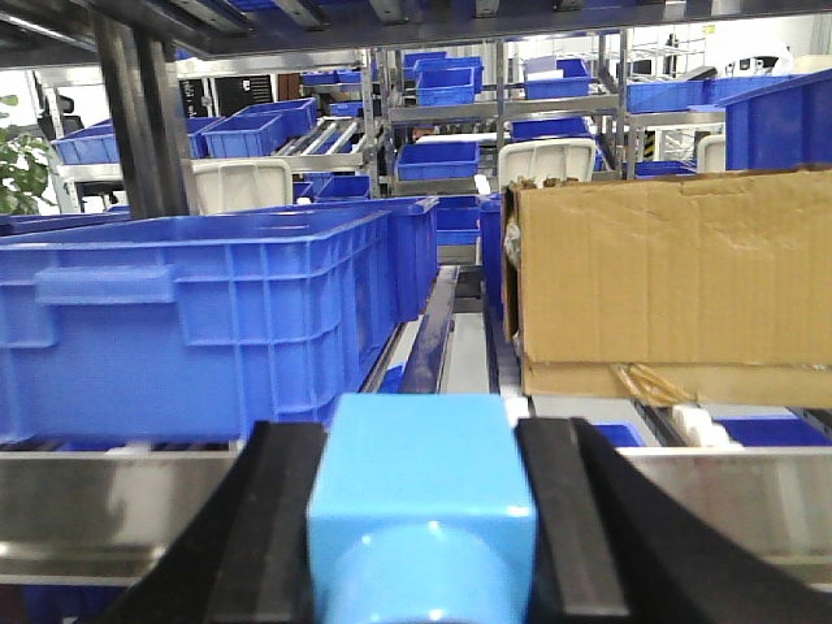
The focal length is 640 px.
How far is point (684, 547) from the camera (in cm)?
7.5
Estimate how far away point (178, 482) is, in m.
0.447
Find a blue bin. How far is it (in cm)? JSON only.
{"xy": [194, 313], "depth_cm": 48.0}
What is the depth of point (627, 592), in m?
0.078
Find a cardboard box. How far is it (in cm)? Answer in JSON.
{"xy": [670, 280], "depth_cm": 52.8}
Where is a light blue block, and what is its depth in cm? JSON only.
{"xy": [424, 520], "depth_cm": 8.5}
